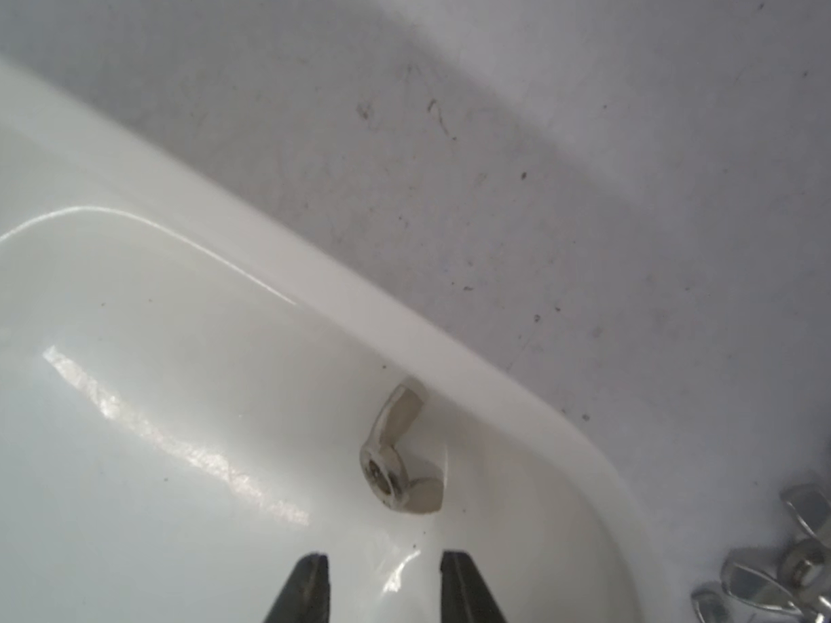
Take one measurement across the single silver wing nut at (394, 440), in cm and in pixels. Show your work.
Actual span ≈ 3.1 cm
Edges: (386, 399), (408, 512)
Span in the image = √((408 - 386)² + (512 - 399)²) = 115 px
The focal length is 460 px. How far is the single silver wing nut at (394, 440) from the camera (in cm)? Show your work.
Distance = focal length × actual span / span in the image = 460 × 3.1 / 115 = 12.4 cm
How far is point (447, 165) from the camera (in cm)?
11.2
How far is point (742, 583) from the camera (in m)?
0.138
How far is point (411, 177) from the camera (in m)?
0.111
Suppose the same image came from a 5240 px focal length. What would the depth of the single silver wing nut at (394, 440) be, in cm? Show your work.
Distance = focal length × actual span / span in the image = 5240 × 3.1 / 115 = 141.3 cm
